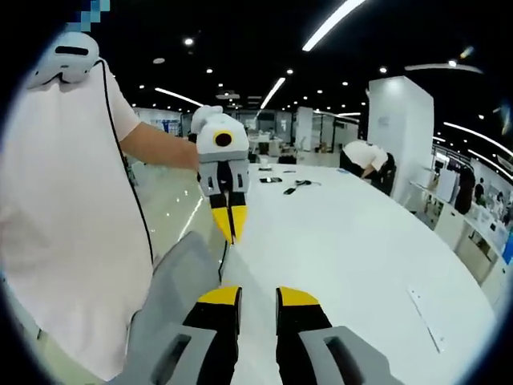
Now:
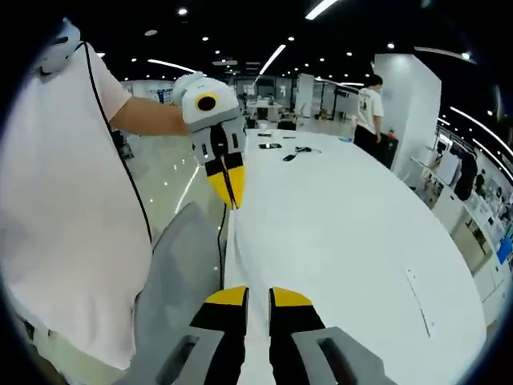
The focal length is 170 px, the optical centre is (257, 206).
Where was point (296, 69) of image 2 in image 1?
[295, 102]
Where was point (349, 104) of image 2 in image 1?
[348, 135]
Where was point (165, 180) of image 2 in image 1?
[167, 211]
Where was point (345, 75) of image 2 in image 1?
[343, 106]
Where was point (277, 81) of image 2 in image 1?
[278, 115]
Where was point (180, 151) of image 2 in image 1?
[184, 183]
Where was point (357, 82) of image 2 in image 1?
[354, 111]
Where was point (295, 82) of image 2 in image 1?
[295, 115]
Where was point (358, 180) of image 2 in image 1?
[358, 209]
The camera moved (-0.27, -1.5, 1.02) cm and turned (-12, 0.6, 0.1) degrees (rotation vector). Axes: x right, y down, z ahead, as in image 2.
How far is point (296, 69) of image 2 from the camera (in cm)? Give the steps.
Same point in image 1: (295, 102)
Lens distortion: too large to triangulate
Estimated depth ≈ 477.7 cm
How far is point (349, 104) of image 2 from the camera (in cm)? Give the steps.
Same point in image 1: (348, 135)
Lens distortion: too large to triangulate
Estimated depth ≈ 509.0 cm
